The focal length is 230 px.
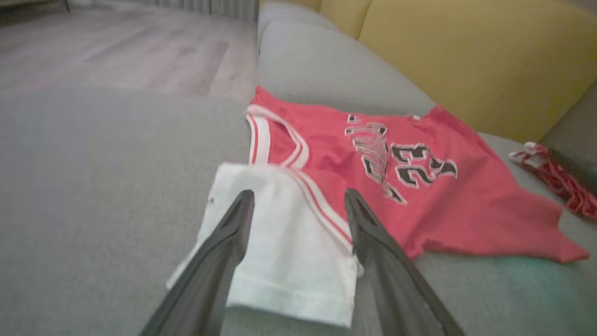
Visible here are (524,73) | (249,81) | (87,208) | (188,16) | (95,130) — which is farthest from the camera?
(188,16)

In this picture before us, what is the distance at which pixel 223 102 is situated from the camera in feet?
1.16

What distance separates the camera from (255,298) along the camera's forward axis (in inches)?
5.60

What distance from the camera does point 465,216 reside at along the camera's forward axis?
0.796 feet

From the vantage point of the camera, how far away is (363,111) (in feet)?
1.95

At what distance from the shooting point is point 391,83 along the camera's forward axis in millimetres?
687

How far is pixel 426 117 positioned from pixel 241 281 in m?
0.46

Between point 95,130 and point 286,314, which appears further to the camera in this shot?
point 95,130

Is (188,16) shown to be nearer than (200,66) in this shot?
No

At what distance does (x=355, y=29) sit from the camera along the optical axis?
1482 millimetres

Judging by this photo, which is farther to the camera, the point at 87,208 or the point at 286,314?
the point at 87,208

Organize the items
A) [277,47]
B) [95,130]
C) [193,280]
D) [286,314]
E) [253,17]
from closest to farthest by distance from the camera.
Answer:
[193,280]
[286,314]
[95,130]
[277,47]
[253,17]

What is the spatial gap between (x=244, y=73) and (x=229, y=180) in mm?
1544

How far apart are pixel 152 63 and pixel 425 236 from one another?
1.70 m

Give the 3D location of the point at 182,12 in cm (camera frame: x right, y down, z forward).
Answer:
(-139.3, -199.5, 266.5)

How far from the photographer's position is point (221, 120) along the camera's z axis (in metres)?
0.31

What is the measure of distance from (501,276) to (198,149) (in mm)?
329

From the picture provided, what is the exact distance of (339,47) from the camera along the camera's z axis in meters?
0.92

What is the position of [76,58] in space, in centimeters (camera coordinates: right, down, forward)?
(-126.1, -68.0, 122.2)

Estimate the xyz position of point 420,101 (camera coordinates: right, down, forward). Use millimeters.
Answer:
(358, -224, 660)

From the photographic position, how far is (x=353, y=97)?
59.1cm

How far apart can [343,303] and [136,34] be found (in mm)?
2376

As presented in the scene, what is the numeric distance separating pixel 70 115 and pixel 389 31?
1304 millimetres
